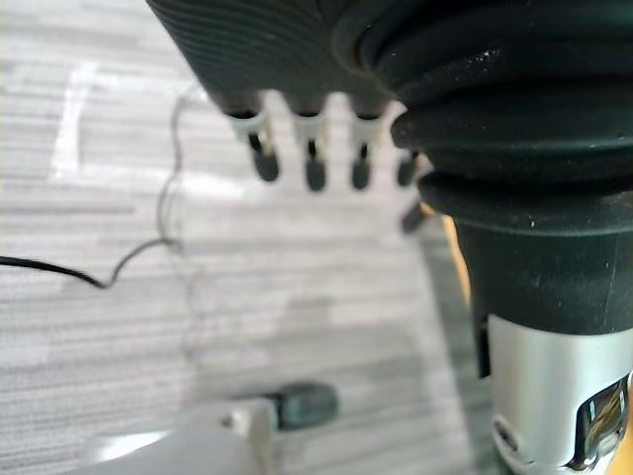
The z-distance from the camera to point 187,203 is 58 cm.
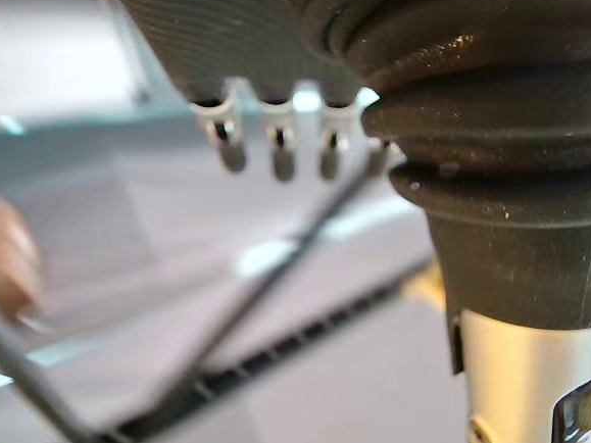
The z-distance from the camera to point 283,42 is 8 cm.
